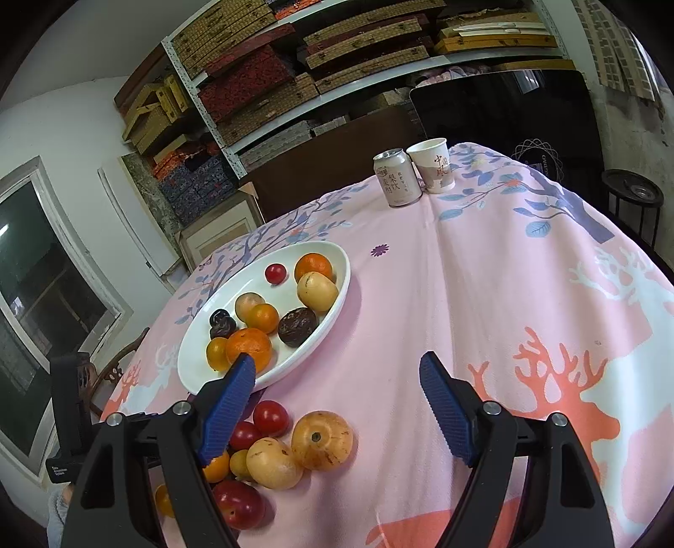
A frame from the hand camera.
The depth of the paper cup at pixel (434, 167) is 14 inches.
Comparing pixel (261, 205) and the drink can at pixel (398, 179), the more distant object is pixel (261, 205).
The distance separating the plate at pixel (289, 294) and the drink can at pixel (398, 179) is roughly 10 inches.
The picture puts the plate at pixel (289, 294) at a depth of 13 inches.
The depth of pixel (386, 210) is 17 inches.
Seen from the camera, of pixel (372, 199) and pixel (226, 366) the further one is pixel (372, 199).
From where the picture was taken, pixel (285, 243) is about 20 inches away.
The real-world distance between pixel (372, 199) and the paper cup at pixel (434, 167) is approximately 6 inches.
